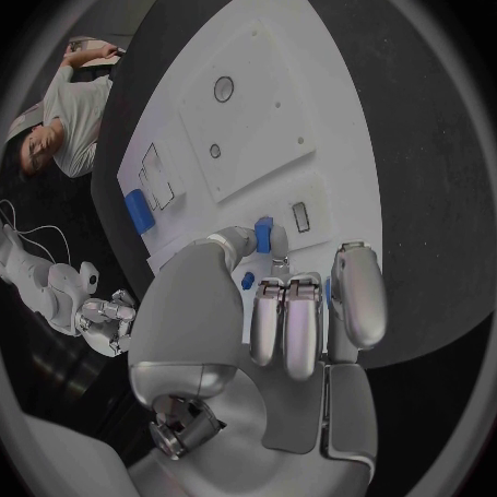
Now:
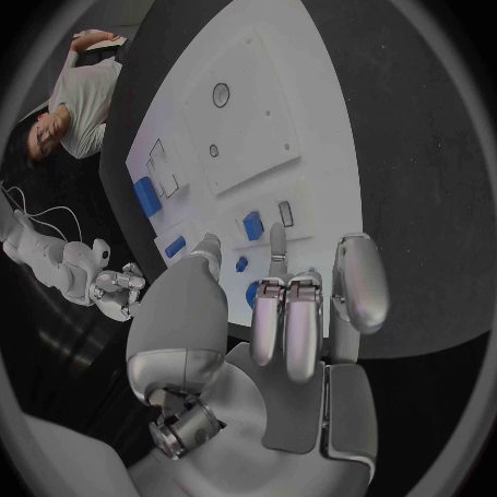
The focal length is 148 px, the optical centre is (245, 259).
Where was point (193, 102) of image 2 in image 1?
[192, 99]
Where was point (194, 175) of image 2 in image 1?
[192, 182]
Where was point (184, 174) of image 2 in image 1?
[180, 181]
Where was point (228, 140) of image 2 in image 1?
[233, 137]
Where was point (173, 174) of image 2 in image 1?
[168, 181]
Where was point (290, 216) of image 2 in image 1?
[305, 220]
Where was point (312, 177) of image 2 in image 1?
[328, 174]
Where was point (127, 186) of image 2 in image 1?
[118, 201]
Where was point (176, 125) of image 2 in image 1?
[172, 128]
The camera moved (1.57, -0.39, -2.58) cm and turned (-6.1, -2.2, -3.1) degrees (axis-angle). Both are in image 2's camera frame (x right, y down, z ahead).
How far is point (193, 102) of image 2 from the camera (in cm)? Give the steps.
Match in image 1: (192, 99)
Lens distortion: too large to triangulate
Depth by eye ≈ 12.9 cm
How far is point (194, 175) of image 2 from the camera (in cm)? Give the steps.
Match in image 1: (192, 182)
Lens distortion: too large to triangulate
Depth by eye ≈ 18.8 cm
